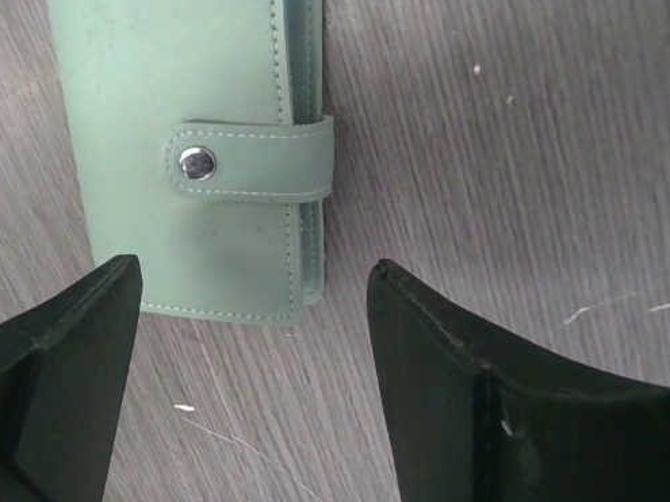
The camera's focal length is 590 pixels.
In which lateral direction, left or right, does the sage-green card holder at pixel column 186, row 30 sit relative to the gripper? left
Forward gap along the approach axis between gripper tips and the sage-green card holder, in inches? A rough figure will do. 2
